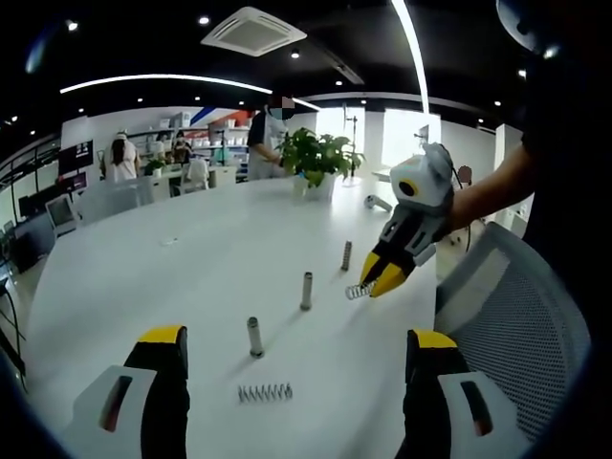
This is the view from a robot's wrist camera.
[request] What's the 3D distance the loose spring near (265, 392) to point (201, 118)?
[reply] 5.63 m.
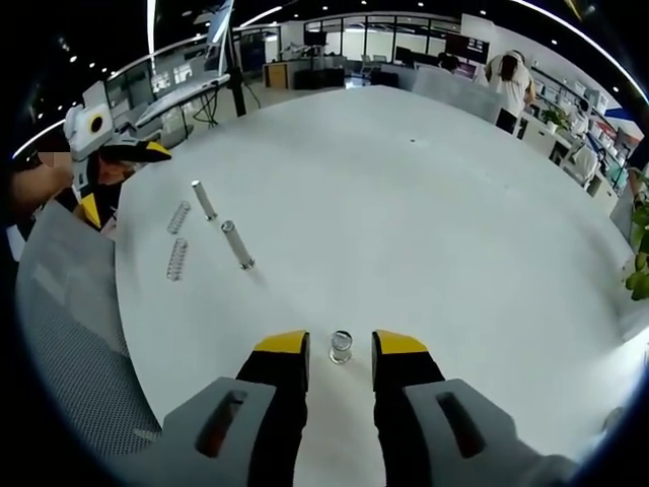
[request] What's the 3D distance point (168, 352) to point (277, 279)?
[reply] 0.14 m.
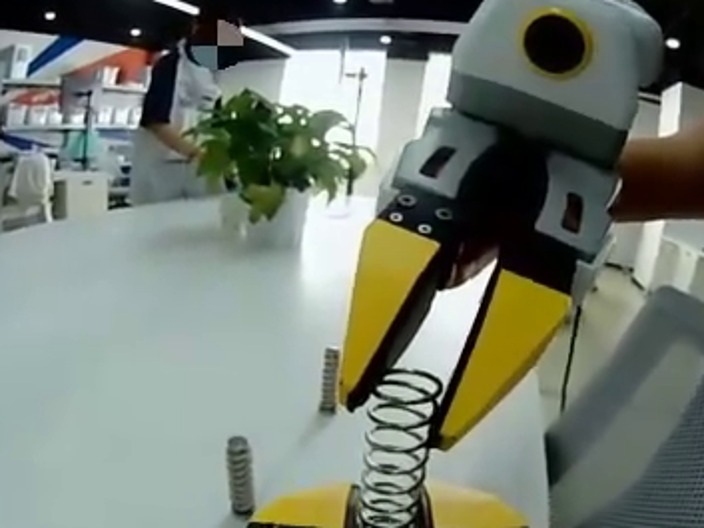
[request] What's the 3D distance point (507, 108) to point (76, 46)?
[reply] 5.69 m.
